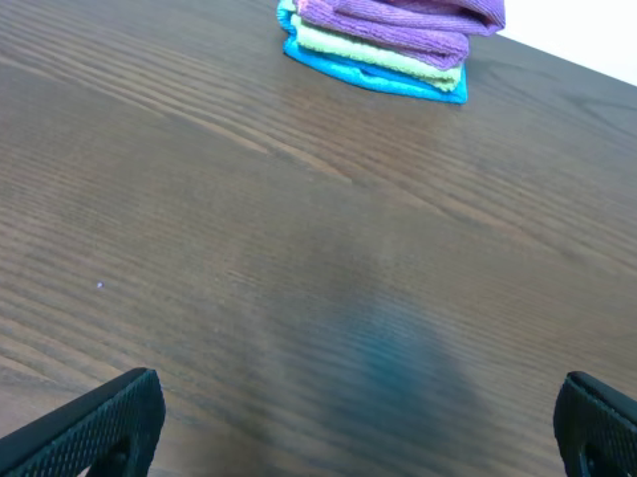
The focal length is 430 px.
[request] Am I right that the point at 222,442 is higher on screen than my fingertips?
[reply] no
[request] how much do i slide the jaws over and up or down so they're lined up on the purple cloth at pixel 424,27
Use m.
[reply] right by 0.057 m, up by 0.074 m
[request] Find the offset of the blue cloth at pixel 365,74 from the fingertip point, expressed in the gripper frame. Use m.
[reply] right by 0.009 m, up by 0.035 m, forward by 0.333 m
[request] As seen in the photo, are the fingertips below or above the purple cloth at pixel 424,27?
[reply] below
